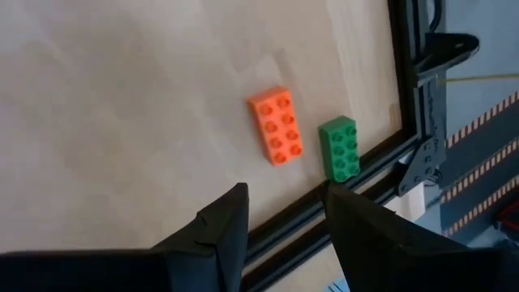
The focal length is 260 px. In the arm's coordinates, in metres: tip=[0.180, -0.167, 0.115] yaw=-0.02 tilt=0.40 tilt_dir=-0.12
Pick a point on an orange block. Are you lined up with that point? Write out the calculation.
Orange block: at (271, 105)
Spot straight below the gripper: (214, 115)
Gap right in the image ≈ 0.042 m
Gap up in the image ≈ 0.009 m
Image right, in the arm's axes = (cos(yaw), sin(yaw)) = (cos(-0.02), sin(-0.02)) = (1.000, -0.020)
Image up, in the arm's axes = (-sin(yaw), cos(yaw)) = (0.020, 1.000)
Move = gap right × image right + gap up × image up = 0.042 × (1.000, -0.020) + 0.009 × (0.020, 1.000) = (0.042, 0.008) m
New position = tip + move = (0.180, -0.167) + (0.042, 0.008) = (0.222, -0.159) m
Distance to move = √(0.042² + 0.008²) = 0.043 m
Lined up (within 0.02 m)? 0.043 ≥ 0.02, so no
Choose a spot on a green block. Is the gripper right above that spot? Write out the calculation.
Green block: at (337, 130)
Spot straight below the gripper: (214, 115)
Gap right in the image ≈ 0.113 m
Gap up in the image ≈ -0.023 m
Image right, in the arm's axes = (cos(yaw), sin(yaw)) = (cos(-0.02), sin(-0.02)) = (1.000, -0.020)
Image up, in the arm's axes = (-sin(yaw), cos(yaw)) = (0.020, 1.000)
Move = gap right × image right + gap up × image up = 0.113 × (1.000, -0.020) + (-0.023) × (0.020, 1.000) = (0.113, -0.025) m
New position = tip + move = (0.180, -0.167) + (0.113, -0.025) = (0.293, -0.192) m
Distance to move = √(0.113² + (-0.025)²) = 0.116 m
Lined up (within 0.02 m)? 0.116 ≥ 0.02, so no
